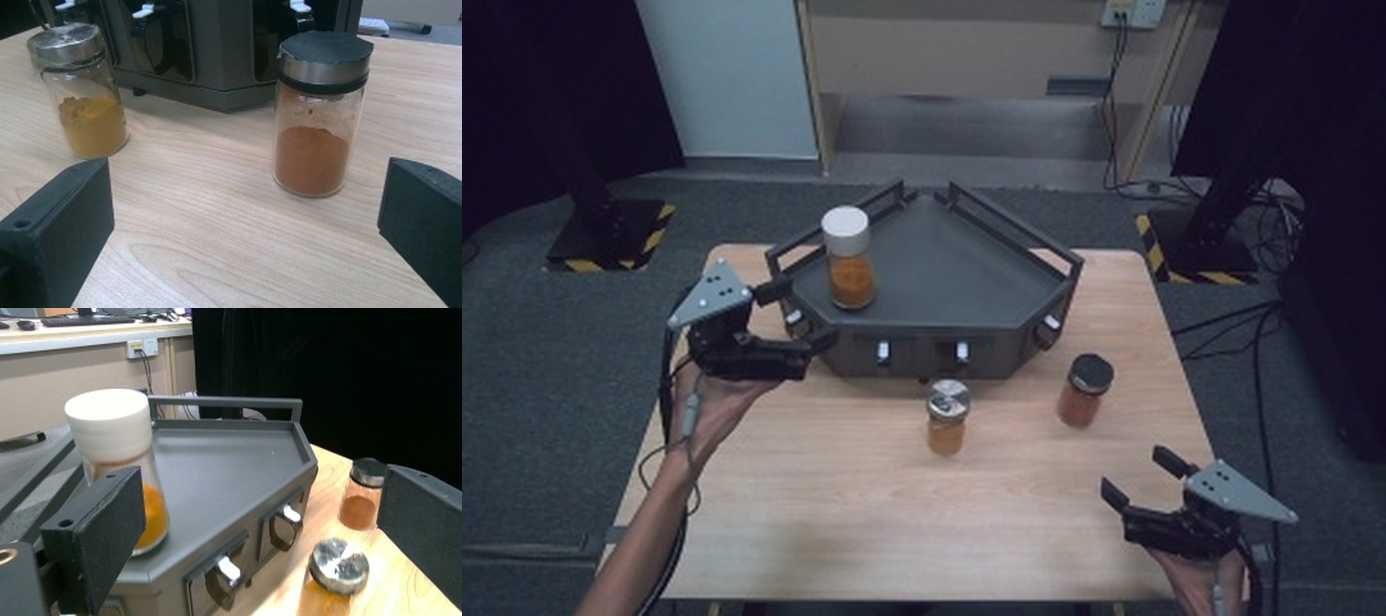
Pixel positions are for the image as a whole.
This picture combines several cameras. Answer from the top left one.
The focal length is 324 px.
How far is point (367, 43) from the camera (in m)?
0.21
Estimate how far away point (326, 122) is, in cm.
22.2
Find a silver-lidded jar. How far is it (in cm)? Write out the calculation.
Pixel: (80, 88)
Endpoints: (53, 100), (114, 82)
Apparent size = sqrt((114 - 53)^2 + (100 - 82)^2) = 64 px
Physical size: about 5.6 cm
Depth = focal length * physical size / apparent size = 324 * 5.6 / 64 = 28.3 cm
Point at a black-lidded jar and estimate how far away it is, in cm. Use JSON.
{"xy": [320, 113], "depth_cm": 21.9}
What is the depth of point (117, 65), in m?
0.42
